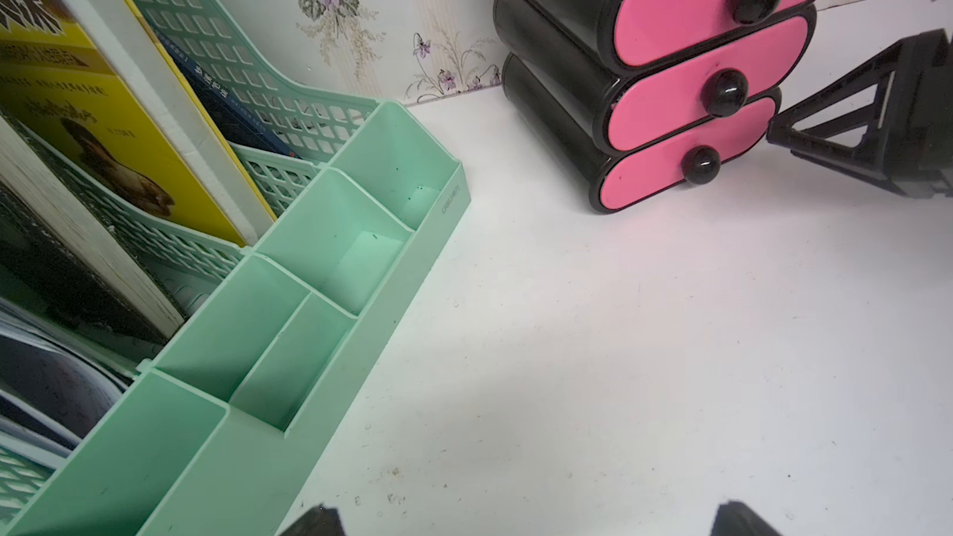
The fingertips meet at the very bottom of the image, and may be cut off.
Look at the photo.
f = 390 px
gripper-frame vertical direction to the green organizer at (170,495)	Down.
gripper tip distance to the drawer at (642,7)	10.0 inches.
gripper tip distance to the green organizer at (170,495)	7.2 inches.
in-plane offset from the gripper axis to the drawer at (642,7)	2.6 inches right, 5.0 inches up.
